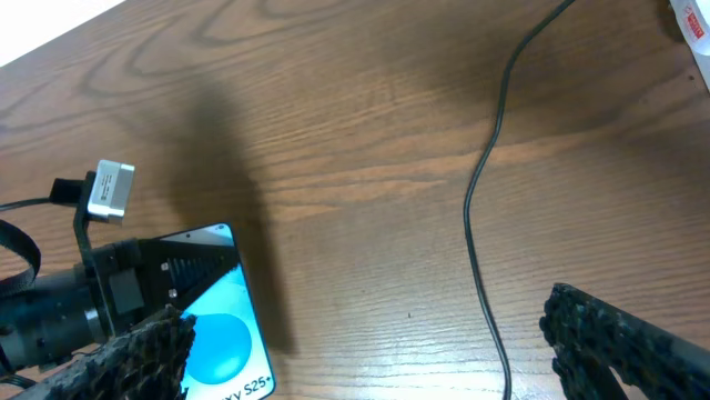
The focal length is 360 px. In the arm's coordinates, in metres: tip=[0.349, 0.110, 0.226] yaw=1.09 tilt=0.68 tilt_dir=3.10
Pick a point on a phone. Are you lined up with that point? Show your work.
Phone: pixel (227, 368)
Where the gripper would land if lowered vertically: (440, 283)
Error right in the picture ≈ -0.165 m
Error up in the picture ≈ -0.069 m
Picture right, in the arm's axes = (cos(yaw), sin(yaw)) = (cos(1.09), sin(1.09)) = (0.462, 0.887)
Picture up, in the arm's axes = (-sin(yaw), cos(yaw)) = (-0.887, 0.462)
Move = error right × picture right + error up × picture up = -0.165 × (0.462, 0.887) + (-0.069) × (-0.887, 0.462) = (-0.015, -0.178) m
Target = tip + move = (0.349, 0.110) + (-0.015, -0.178) = (0.334, -0.068) m
Distance to move = √((-0.015)² + (-0.178)²) = 0.179 m
Lined up (within 0.02 m)? 0.179 ≥ 0.02, so no
